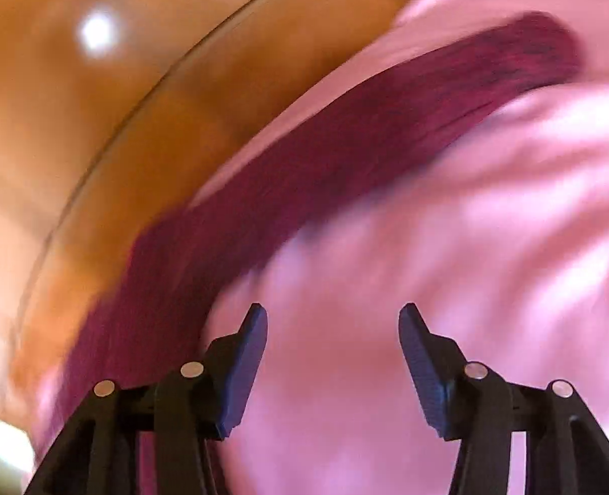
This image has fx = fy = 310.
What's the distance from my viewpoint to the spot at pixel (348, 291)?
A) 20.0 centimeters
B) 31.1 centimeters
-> A
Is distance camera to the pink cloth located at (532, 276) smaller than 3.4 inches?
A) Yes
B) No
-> B
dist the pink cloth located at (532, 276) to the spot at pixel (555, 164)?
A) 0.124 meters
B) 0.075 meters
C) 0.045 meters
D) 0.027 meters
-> B
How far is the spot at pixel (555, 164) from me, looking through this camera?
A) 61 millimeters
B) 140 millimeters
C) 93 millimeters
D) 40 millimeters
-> B
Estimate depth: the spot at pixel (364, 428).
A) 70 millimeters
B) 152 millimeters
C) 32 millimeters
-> B
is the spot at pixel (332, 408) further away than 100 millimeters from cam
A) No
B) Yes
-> B
